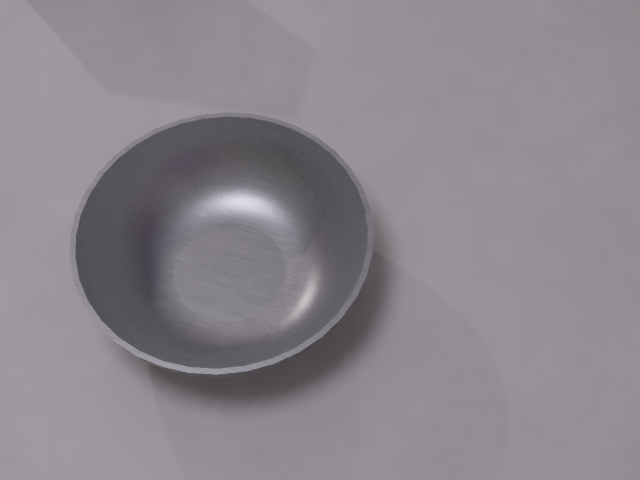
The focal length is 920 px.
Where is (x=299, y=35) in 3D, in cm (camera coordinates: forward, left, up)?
(61.7, 1.4, 13.8)

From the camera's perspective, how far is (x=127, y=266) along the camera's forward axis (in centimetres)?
51.3

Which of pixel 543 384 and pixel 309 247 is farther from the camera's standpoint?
pixel 309 247

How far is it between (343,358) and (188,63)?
232 mm

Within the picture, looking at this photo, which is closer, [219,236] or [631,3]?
[219,236]

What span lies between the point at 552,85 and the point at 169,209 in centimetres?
25.9

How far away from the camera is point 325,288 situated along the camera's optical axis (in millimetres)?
505

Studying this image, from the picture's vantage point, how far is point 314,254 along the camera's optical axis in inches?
20.56

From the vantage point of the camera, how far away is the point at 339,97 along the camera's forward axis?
23.24 inches

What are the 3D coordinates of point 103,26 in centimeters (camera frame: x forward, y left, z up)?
(62.2, 14.7, 14.5)

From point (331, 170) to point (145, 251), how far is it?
0.380 feet

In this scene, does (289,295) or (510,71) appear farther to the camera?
(510,71)

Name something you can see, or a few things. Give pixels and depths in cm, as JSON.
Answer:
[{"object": "bowl", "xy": [221, 244], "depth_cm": 53.1}]

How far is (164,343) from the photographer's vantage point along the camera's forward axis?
0.488 metres

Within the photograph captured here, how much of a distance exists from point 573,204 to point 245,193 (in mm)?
196

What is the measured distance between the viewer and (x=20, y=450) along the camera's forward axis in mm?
474

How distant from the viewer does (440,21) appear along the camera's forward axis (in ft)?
2.045

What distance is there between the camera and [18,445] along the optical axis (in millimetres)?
475
